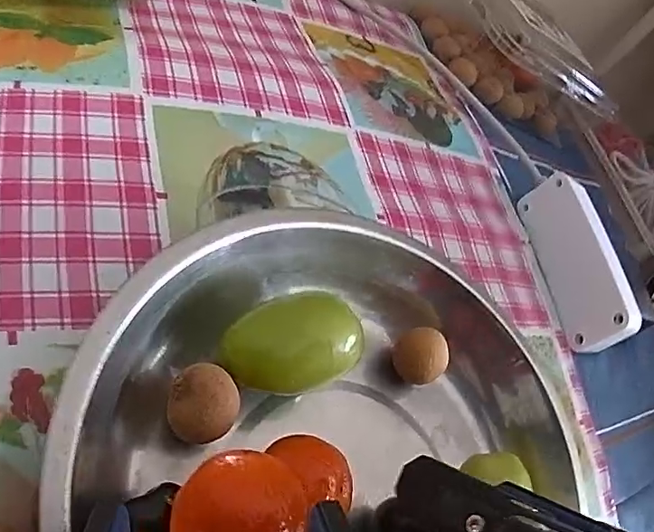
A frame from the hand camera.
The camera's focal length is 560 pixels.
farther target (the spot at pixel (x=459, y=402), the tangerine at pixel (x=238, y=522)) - The spot at pixel (x=459, y=402)
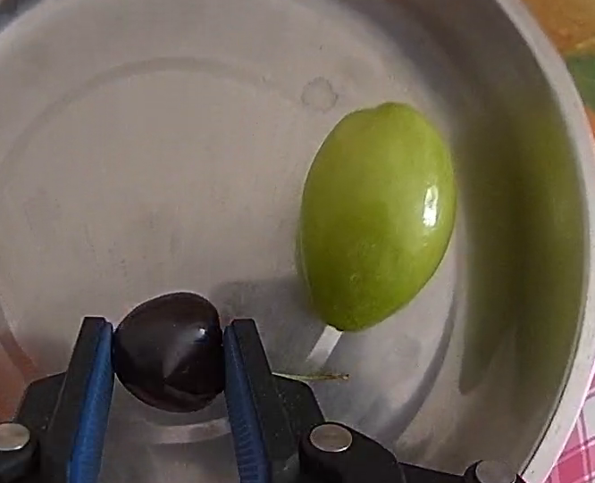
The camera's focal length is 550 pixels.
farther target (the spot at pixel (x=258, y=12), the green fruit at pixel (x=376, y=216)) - The spot at pixel (x=258, y=12)
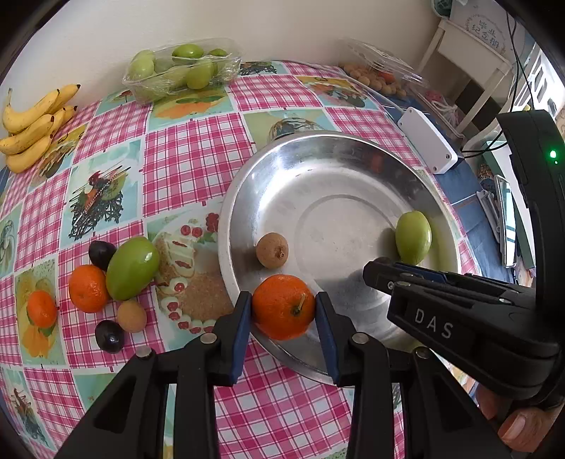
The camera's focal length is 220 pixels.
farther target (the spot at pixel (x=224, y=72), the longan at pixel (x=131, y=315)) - The spot at pixel (x=224, y=72)
